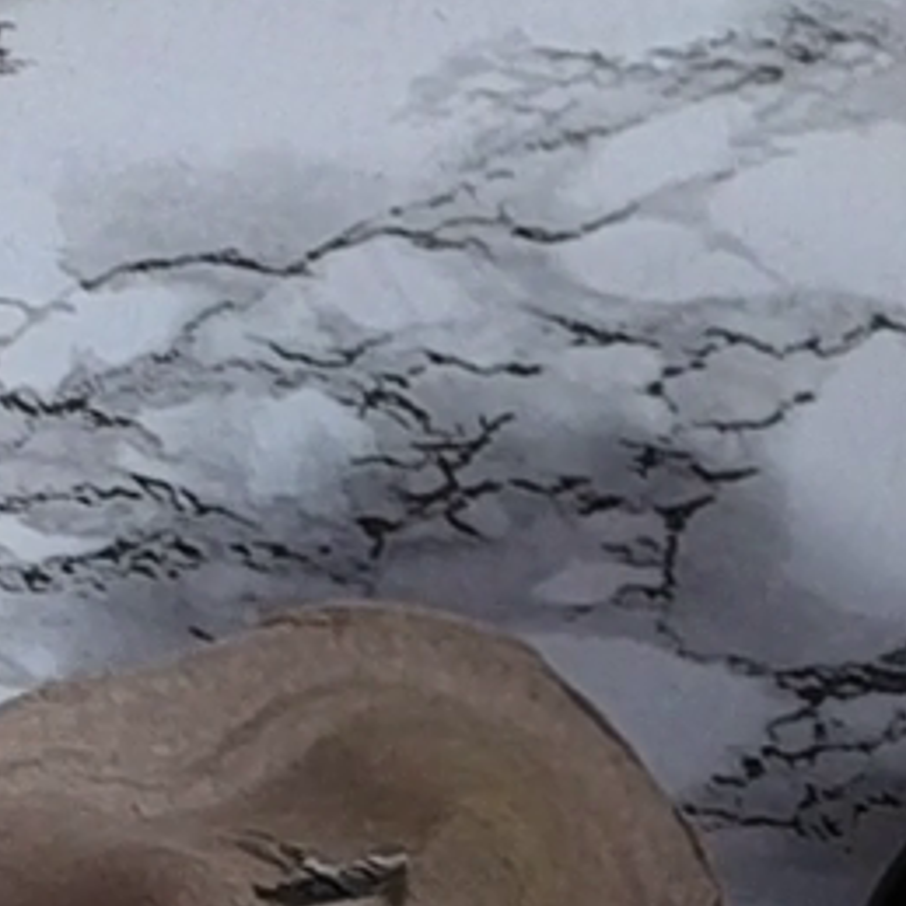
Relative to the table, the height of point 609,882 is two inches.
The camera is six inches above the table.
